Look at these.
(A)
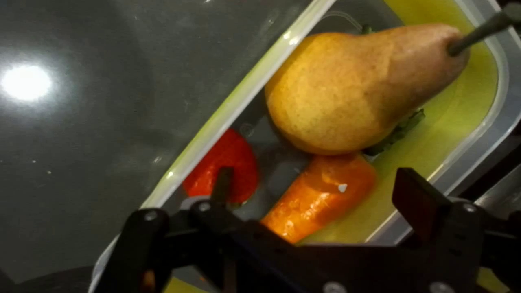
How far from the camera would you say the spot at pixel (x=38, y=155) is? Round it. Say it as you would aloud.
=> Seven inches
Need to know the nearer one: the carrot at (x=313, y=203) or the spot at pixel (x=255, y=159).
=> The carrot at (x=313, y=203)
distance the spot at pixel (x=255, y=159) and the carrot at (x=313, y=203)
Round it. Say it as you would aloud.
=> Two inches
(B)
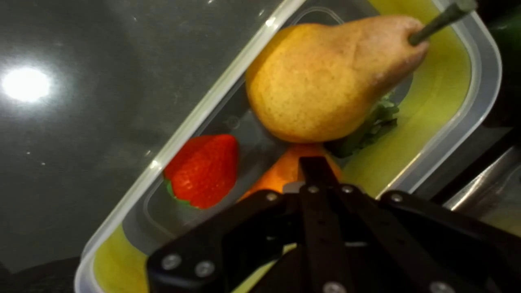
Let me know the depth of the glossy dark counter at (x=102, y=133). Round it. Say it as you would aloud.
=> Eight inches
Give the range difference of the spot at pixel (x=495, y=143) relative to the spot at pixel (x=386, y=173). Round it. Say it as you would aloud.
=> Two inches
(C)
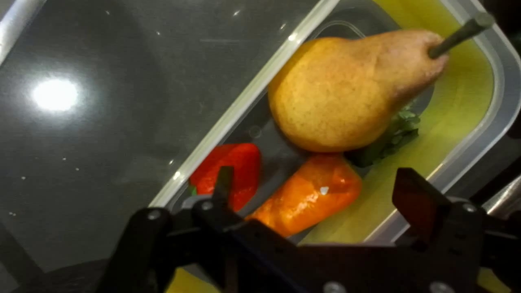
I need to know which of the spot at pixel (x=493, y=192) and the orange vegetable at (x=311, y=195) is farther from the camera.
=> The spot at pixel (x=493, y=192)
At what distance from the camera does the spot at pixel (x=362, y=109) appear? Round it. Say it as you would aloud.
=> Five inches
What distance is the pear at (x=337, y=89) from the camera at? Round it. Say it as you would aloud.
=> Six inches
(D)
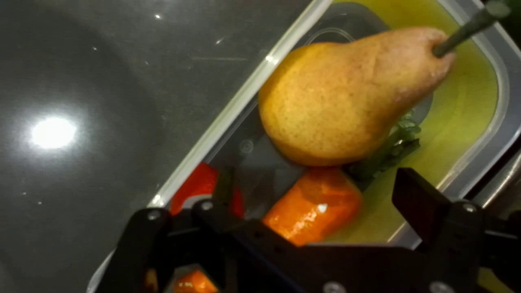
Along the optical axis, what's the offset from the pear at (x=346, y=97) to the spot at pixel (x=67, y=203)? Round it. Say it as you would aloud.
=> Three inches
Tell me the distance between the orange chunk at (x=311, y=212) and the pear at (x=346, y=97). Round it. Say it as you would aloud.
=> Three inches
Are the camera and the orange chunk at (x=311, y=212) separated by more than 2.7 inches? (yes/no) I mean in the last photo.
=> Yes
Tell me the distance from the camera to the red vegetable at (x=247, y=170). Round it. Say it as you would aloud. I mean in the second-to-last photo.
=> Eight inches
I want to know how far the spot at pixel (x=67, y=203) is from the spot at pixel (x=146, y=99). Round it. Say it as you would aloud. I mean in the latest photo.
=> Three inches
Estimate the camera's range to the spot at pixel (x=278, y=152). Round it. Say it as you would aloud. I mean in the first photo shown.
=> Eight inches
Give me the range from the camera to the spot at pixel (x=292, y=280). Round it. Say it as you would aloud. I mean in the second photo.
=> Three inches
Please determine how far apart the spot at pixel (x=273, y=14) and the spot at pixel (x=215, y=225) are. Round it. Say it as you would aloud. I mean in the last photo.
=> Five inches
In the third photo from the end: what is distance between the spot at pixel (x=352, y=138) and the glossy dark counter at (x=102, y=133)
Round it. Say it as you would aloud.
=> Six inches
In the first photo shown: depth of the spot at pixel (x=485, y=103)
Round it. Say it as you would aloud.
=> Six inches
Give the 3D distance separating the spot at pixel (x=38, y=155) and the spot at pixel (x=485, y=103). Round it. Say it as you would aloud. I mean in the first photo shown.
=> Ten inches
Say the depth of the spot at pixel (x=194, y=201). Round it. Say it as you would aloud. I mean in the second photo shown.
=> Seven inches
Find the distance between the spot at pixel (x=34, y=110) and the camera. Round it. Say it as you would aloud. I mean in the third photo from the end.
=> Seven inches
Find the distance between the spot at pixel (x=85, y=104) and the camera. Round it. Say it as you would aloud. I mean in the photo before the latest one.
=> Eight inches
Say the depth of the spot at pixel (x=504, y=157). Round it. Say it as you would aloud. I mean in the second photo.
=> Nine inches
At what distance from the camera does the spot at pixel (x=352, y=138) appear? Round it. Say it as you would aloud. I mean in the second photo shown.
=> Eight inches
